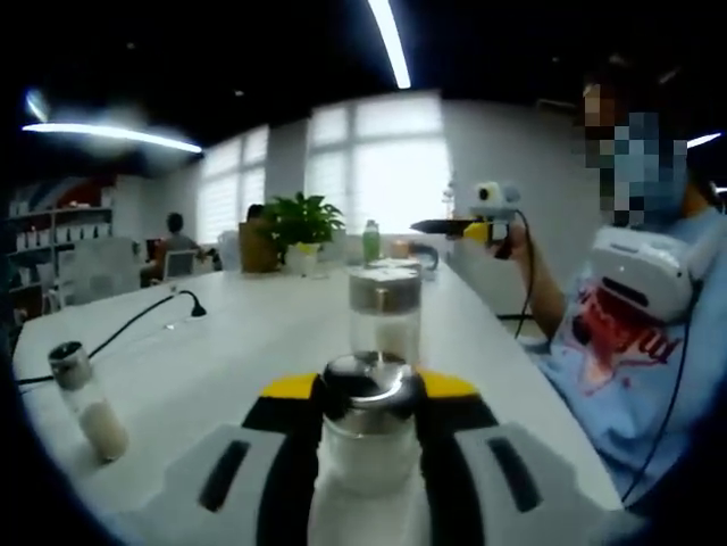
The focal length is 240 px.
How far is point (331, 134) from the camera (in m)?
2.631
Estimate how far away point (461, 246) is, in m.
2.389
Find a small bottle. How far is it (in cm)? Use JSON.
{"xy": [372, 239], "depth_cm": 86.6}
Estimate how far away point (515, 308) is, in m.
2.333
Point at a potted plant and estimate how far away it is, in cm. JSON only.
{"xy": [301, 222], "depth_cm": 97.6}
